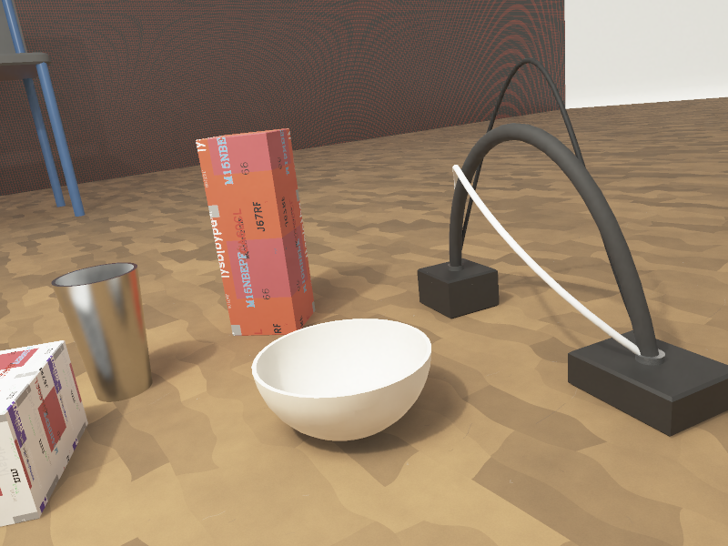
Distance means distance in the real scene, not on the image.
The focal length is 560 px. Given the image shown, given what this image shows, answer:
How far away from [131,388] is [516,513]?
0.339 metres

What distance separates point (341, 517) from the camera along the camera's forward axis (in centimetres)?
31.6

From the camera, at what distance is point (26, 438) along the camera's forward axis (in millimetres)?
344

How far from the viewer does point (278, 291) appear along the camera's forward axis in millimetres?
574

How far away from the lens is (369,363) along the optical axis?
45.4 cm

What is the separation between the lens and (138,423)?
0.443 m

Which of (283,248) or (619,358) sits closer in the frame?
(619,358)

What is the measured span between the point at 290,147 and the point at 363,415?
0.337 metres

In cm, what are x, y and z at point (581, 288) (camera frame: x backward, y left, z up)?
(-62.5, -24.2, -1.7)

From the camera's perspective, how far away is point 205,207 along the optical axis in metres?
1.568

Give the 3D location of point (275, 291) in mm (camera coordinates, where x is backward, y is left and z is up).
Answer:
(-575, 91, -19)

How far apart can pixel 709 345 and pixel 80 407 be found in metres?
0.511

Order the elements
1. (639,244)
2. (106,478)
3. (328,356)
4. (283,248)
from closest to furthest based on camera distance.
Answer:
(106,478) < (328,356) < (283,248) < (639,244)

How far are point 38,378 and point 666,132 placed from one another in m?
2.305

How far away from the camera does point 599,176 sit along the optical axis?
4.383 feet

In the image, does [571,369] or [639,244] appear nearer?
[571,369]

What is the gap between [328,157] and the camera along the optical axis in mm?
2725
